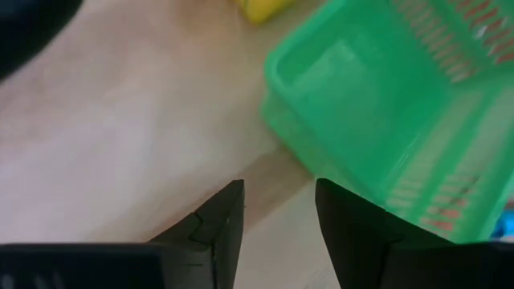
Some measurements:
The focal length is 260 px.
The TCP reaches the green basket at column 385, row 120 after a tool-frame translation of 2.8 inches to the right, 0.6 inches up and 2.6 inches forward.
